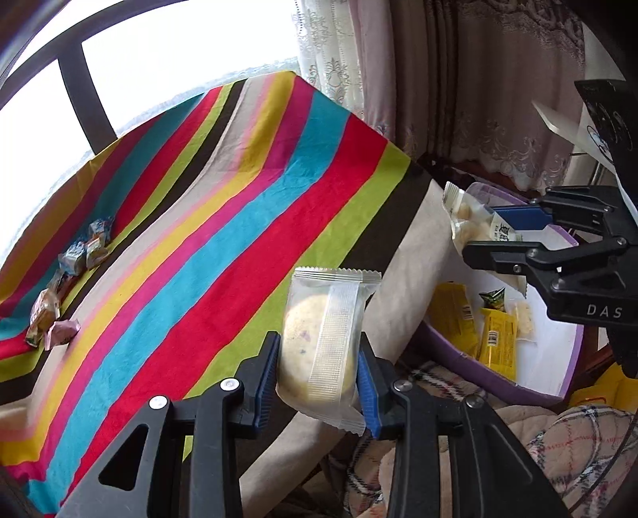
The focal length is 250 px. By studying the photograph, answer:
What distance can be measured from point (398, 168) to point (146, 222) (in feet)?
1.441

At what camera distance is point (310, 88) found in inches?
11.94

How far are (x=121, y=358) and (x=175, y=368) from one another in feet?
0.302

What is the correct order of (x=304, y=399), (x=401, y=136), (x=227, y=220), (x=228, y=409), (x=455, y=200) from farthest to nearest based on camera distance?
(x=401, y=136), (x=227, y=220), (x=455, y=200), (x=304, y=399), (x=228, y=409)

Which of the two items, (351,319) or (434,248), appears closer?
(351,319)

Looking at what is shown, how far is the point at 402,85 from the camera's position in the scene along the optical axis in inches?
27.90

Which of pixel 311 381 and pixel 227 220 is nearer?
pixel 311 381

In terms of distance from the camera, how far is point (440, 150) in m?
1.338

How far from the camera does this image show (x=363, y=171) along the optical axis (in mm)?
338

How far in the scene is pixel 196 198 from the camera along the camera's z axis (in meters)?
0.375

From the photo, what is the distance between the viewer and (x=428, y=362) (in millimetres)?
227

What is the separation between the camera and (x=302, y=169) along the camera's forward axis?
14.11 inches

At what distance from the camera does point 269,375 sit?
0.288ft

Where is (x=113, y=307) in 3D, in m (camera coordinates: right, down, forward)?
(-0.284, 0.048, 0.258)

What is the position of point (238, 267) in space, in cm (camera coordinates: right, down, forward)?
(-8.6, -0.6, 26.3)

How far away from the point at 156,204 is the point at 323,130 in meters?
0.341

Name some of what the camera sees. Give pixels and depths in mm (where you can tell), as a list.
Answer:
- nut packet [475,223]: 158 mm
- clear-wrapped round cookie [319,343]

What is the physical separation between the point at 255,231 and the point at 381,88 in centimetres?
83.6
